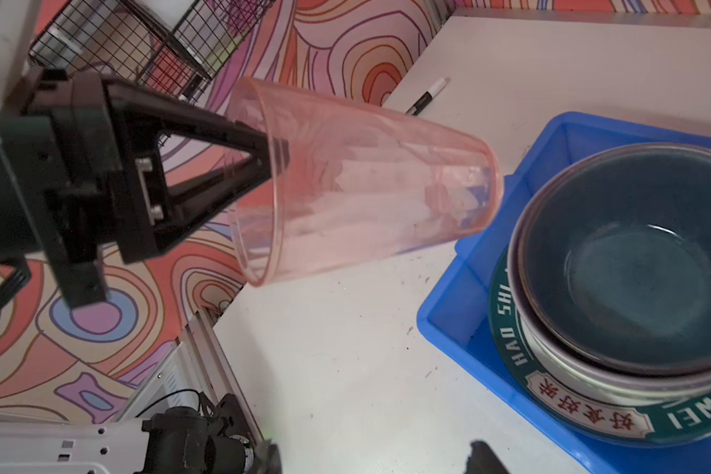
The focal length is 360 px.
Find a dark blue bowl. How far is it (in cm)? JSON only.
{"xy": [667, 250], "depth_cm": 26.1}
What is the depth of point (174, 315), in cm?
68.5
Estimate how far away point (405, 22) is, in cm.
70.8
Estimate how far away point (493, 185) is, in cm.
21.7
